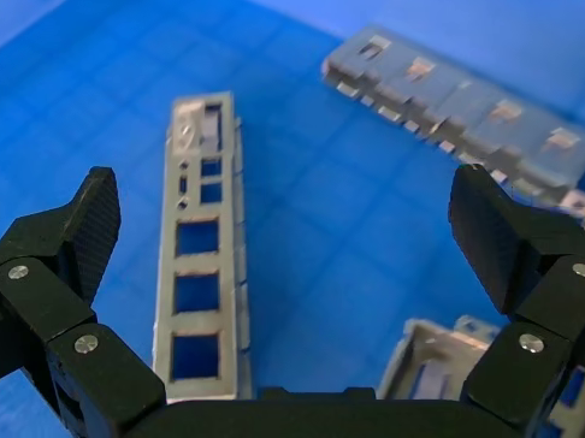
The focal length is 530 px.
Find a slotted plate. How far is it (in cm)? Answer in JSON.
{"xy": [464, 111], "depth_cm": 22.6}
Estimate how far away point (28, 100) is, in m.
0.276
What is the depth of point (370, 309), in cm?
19.3
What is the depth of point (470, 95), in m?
0.231
